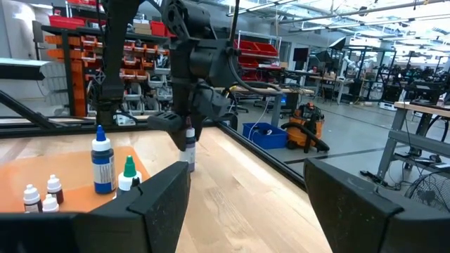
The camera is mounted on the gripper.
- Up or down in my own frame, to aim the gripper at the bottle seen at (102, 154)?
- Down
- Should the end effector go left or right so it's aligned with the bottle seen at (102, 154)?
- Left
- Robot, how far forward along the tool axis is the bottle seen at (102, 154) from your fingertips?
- Approx. 23.3 cm
